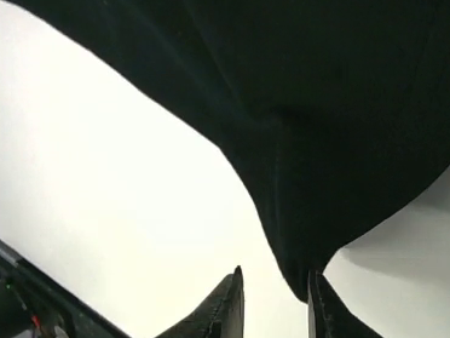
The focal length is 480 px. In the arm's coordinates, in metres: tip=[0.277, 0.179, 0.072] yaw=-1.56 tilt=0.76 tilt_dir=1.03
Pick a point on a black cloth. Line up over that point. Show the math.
Black cloth: at (365, 73)
Spot straight below the gripper: (339, 238)
Error right in the picture ≈ 0.003 m
Error up in the picture ≈ 0.059 m
Picture right, in the arm's axes = (cos(yaw), sin(yaw)) = (cos(-1.56), sin(-1.56)) = (0.011, -1.000)
Picture up, in the arm's axes = (-sin(yaw), cos(yaw)) = (1.000, 0.011)
Move = error right * picture right + error up * picture up = 0.003 * (0.011, -1.000) + 0.059 * (1.000, 0.011) = (0.059, -0.002) m
Target = tip + move = (0.277, 0.179) + (0.059, -0.002) = (0.336, 0.177) m
Distance to move = sqrt(0.059^2 + (-0.002)^2) = 0.059 m
Lined up before the move (within 0.02 m)? 0.059 >= 0.02, so no
